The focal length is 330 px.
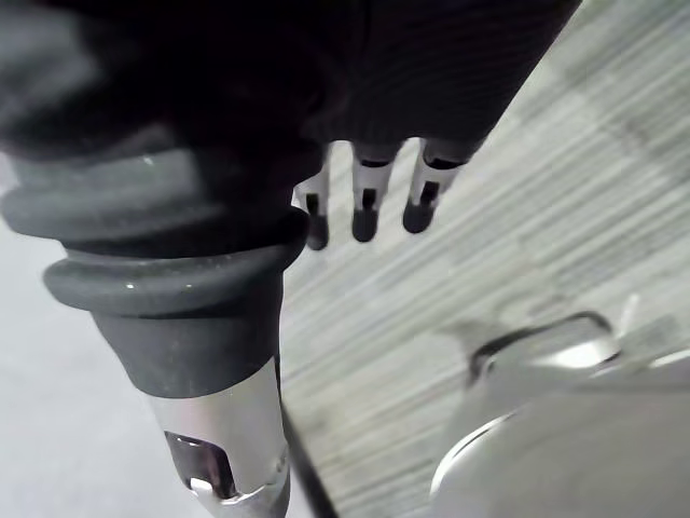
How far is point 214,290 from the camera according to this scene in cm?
5.7

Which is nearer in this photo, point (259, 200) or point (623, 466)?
point (259, 200)

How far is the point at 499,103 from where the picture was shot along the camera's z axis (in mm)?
75

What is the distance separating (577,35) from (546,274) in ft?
1.388

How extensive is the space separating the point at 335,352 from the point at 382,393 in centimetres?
12.1

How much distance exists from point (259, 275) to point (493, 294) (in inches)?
22.60

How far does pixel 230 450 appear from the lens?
7.9 centimetres

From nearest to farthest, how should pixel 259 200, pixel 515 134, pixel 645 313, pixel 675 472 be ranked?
1. pixel 259 200
2. pixel 675 472
3. pixel 645 313
4. pixel 515 134

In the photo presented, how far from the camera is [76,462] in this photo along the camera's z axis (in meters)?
0.378

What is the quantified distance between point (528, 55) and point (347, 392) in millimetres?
653

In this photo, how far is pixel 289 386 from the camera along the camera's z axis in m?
0.707

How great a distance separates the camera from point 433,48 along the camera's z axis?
0.048m

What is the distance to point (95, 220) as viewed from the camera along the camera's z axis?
0.049 m

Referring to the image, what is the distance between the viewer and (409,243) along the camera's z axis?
637mm

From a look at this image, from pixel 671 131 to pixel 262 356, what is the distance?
0.702m

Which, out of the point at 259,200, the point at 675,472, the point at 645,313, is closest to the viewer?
the point at 259,200

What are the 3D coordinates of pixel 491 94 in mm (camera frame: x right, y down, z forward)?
(31, -36, 67)

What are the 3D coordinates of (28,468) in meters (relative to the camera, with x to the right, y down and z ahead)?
(-0.329, 0.212, 0.340)

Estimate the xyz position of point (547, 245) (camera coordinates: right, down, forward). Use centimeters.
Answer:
(34.4, -4.2, 53.4)

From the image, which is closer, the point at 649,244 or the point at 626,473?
the point at 626,473

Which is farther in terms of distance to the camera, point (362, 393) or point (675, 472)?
point (362, 393)

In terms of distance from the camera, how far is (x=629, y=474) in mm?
206

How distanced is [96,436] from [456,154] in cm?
52.5
